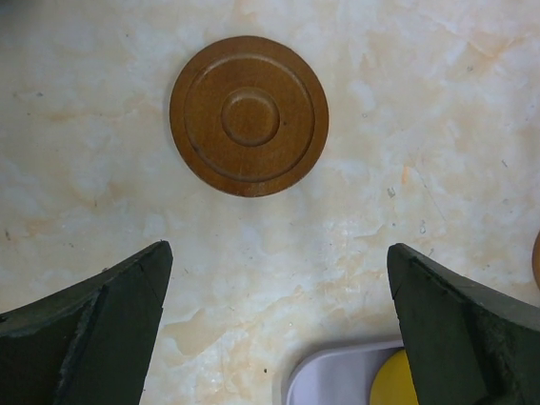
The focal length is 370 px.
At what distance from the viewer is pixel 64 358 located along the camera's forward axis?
78 millimetres

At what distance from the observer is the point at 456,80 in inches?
11.50

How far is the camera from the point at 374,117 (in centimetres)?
28.0

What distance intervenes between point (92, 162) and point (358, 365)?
235mm

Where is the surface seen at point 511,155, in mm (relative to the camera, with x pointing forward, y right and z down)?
(301, 200, -39)

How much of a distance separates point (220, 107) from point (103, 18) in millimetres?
96

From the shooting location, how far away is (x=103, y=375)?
0.309 ft

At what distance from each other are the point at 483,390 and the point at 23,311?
0.10 metres

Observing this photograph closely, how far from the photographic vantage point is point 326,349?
0.897 feet

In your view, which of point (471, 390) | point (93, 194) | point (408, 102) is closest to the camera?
point (471, 390)

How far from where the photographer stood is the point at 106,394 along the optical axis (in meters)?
0.10

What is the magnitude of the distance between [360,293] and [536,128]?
206 mm

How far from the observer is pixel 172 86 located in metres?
0.26

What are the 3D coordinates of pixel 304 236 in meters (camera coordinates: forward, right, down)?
(0.270, 0.025, 0.025)

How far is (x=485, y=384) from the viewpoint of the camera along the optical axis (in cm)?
7.8

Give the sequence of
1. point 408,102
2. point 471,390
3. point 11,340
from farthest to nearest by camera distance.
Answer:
point 408,102 > point 471,390 > point 11,340

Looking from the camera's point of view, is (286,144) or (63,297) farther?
(286,144)

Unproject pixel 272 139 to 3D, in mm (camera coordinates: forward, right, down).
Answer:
(259, 2, -44)

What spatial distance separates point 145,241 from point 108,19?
149mm

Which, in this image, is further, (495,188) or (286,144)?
(495,188)

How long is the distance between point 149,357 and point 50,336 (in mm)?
60

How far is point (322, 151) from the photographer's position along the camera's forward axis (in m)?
0.27

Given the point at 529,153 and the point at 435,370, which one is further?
the point at 529,153
